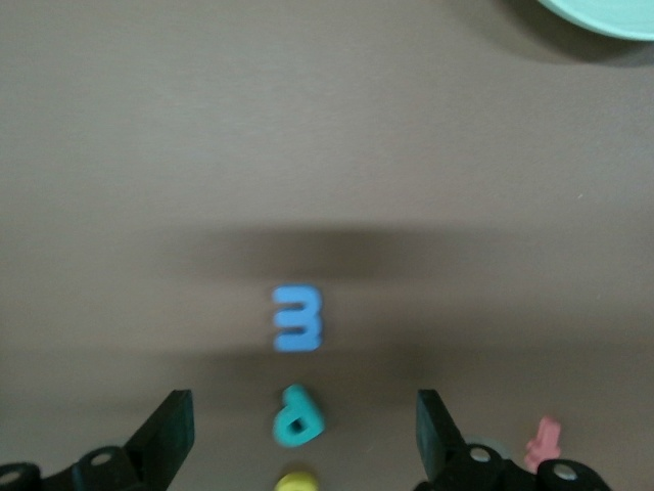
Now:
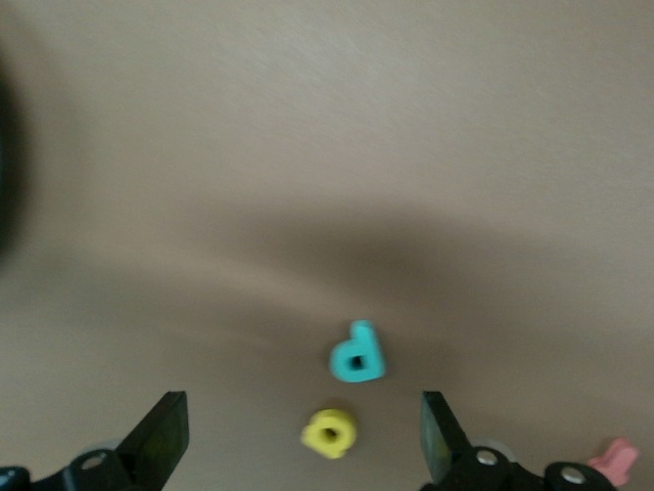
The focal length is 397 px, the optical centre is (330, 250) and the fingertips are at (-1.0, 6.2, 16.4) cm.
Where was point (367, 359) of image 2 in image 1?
[305, 419]
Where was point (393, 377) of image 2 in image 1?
[336, 427]
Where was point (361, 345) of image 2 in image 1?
[296, 408]
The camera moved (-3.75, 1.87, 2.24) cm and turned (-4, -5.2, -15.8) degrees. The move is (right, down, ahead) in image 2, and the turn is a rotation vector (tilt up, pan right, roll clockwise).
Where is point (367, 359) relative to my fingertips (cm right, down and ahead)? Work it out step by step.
In image 1: (305, 419)
Lens distortion: small
With the camera's turn undone = (305, 419) rotated by (4, 5.2, 15.8) degrees = (301, 379)
Shift in x = 301 - 367 = -66 px
Pixels from centre = 301 - 330 = -29 px
Depth = (focal length * move right - pixels from centre * move ahead) / shift = (397 * (-3.75) - (-29) * 2.24) / (-66) = (-1488.75 - (-64.96)) / (-66) = -1423.79 / (-66) = 21.6 cm
Right of the camera = (x - centre x) * depth / focal length = (367 - 330) * 21.6 / 397 = 2.0 cm
Down from the camera = (y - centre y) * depth / focal length = (359 - 250) * 21.6 / 397 = 5.9 cm
Offset = (right, down, depth) - fingertips = (2.0, 5.9, 21.6) - (-1.0, 6.2, 16.4) = (3.0, -0.3, 5.2) cm
Between the fingers? no
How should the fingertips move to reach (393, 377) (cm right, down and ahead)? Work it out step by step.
In image 1: (336, 427)
Lens distortion: small
With the camera's turn undone = (336, 427) rotated by (4, 5.2, 15.8) degrees = (328, 395)
Shift in x = 328 - 393 = -65 px
Pixels from centre = 328 - 330 = -2 px
Depth = (focal length * move right - pixels from centre * move ahead) / shift = (397 * (-3.75) - (-2) * 2.24) / (-65) = (-1488.75 - (-4.48)) / (-65) = -1484.27 / (-65) = 22.8 cm
Right of the camera = (x - centre x) * depth / focal length = (393 - 330) * 22.8 / 397 = 3.6 cm
Down from the camera = (y - centre y) * depth / focal length = (377 - 250) * 22.8 / 397 = 7.3 cm
Offset = (right, down, depth) - fingertips = (3.6, 7.3, 22.8) - (-1.0, 6.2, 16.4) = (4.6, 1.1, 6.4) cm
Between the fingers? no
